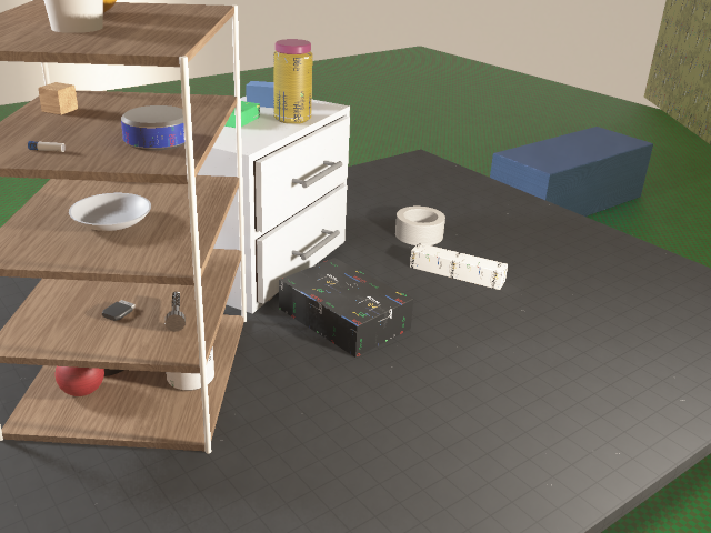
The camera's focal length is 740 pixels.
[request] Report the depth value at the box @ (346, 305). (Unit: feet) Tell me briefly.
[reply] Roughly 4 feet from the viewpoint.
[request] closer one? the plug @ (118, 310) / the battery @ (46, 146)
Tell me briefly.
[reply] The battery, I think.
[request] does the camera sit more than 7 feet from the spot at pixel (332, 244)
[reply] No.
[request] From the camera's point of view, is the spot at pixel (284, 263) more than 8 feet away?
[reply] No.
[request] does the spot at pixel (109, 498) sit closer to the lens than the spot at pixel (261, 215) does
[reply] Yes.
[request] What's the z-distance of the spot at pixel (358, 176) from the camera? (Unit: feet) Tell me briefly.
[reply] Close to 7 feet.
[request] From this vantage point, how far off is the spot at pixel (266, 300)? (Unit: feet) Tell me briefly.
[reply] Close to 4 feet.
[request] Find the distance between the spot at pixel (220, 170) and the camera. (Unit: feet) Tell me briefly.
[reply] Around 4 feet.
